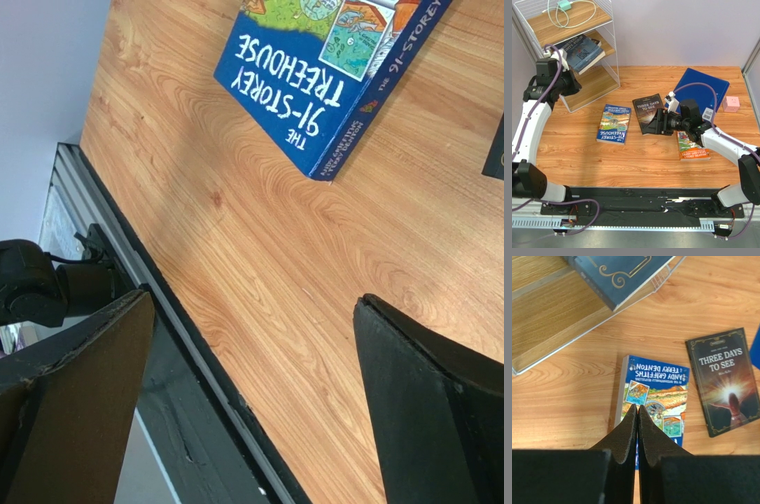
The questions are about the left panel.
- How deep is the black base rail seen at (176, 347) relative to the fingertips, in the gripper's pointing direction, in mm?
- 130 mm
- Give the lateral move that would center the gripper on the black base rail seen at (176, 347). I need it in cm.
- 7.3 cm left
